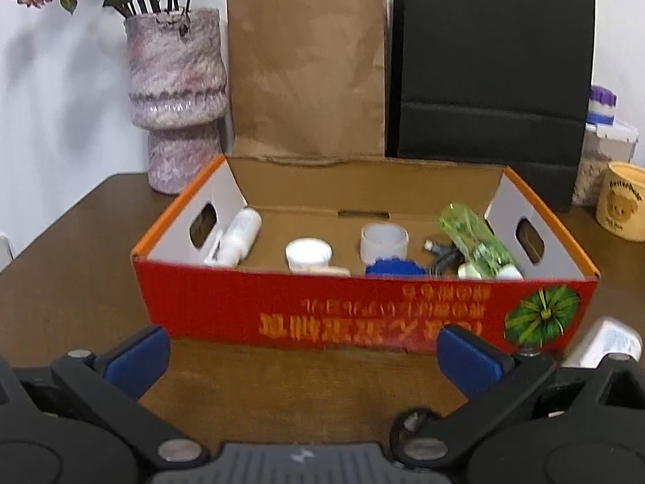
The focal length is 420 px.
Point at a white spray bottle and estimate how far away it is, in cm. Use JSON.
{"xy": [239, 234], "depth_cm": 38.9}
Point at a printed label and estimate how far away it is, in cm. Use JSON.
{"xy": [608, 344], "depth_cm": 19.0}
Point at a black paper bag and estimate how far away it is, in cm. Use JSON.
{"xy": [490, 68], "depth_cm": 43.8}
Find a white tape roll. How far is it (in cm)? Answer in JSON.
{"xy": [383, 240], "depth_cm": 39.7}
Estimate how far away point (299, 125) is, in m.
0.53
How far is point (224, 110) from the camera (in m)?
0.53
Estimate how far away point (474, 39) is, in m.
0.43
